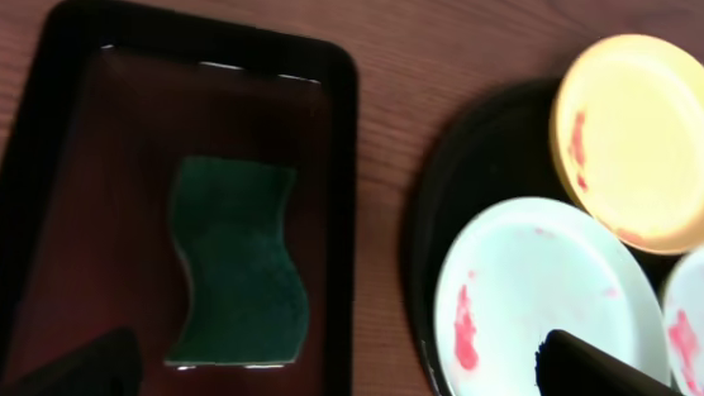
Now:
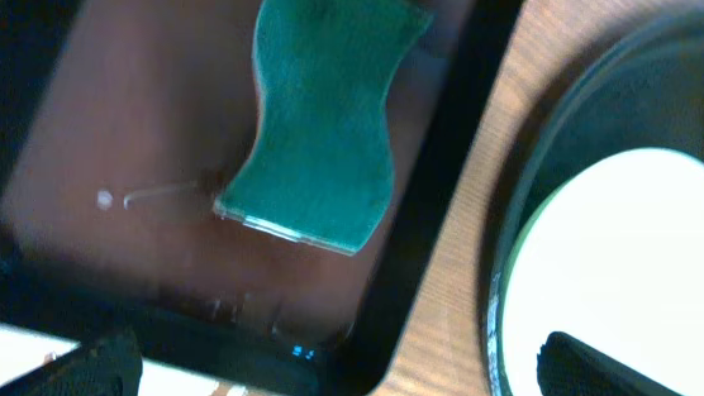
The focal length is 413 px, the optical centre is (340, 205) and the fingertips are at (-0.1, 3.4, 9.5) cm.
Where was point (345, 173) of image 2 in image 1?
[265, 303]
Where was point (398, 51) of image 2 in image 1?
[278, 200]
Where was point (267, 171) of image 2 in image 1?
[203, 325]
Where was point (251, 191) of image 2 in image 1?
[193, 344]
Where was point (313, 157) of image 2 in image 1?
[236, 301]
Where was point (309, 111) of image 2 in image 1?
[223, 267]
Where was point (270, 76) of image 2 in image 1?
[188, 252]
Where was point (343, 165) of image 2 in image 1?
[262, 297]
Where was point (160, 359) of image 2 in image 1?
out of view
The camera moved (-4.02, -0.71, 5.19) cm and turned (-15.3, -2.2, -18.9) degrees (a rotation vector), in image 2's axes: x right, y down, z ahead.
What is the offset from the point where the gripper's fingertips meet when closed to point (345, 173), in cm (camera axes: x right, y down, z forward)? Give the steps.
Same point in image 1: (265, 303)
Lens distortion: small
Without the rotation = (265, 303) rotated by (15.3, 2.2, 18.9) degrees = (273, 167)
Disparity in x = 273 − 345 = -72 px
Pixels from centre = 273 − 340 = -67 px
Depth = (focal length × move right − pixels from centre × move ahead) ÷ disparity = (413 × (-4.02) − (-67) × 5.19) ÷ (-72) = (-1660.26 − (-347.73)) ÷ (-72) = -1312.53 ÷ (-72) = 18.2 cm
Right of the camera = (x − centre x) × depth ÷ focal length = (345 − 340) × 18.2 ÷ 413 = 0.2 cm
Down from the camera = (y − centre y) × depth ÷ focal length = (173 − 205) × 18.2 ÷ 413 = -1.4 cm
From the fingertips = (right, down, depth) − fingertips = (0.2, -1.4, 18.2) − (-0.1, 3.4, 9.5) = (0.3, -4.8, 8.7) cm
If I closed now, would that point be between the fingertips? no
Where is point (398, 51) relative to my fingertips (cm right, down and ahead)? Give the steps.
Same point in image 1: (278, 200)
Lens distortion: small
Without the rotation = (278, 200) rotated by (15.3, 2.2, 18.9) degrees = (315, 71)
Disparity in x = 315 − 398 = -83 px
Pixels from centre = 315 − 340 = -25 px
Depth = (focal length × move right − pixels from centre × move ahead) ÷ disparity = (413 × (-4.02) − (-25) × 5.19) ÷ (-83) = (-1660.26 − (-129.75)) ÷ (-83) = -1530.51 ÷ (-83) = 18.4 cm
Right of the camera = (x − centre x) × depth ÷ focal length = (398 − 340) × 18.4 ÷ 413 = 2.6 cm
Down from the camera = (y − centre y) × depth ÷ focal length = (51 − 205) × 18.4 ÷ 413 = -6.9 cm
From the fingertips = (right, down, depth) − fingertips = (2.6, -6.9, 18.4) − (-0.1, 3.4, 9.5) = (2.7, -10.3, 8.9) cm
If I closed now, would that point be between the fingertips? no
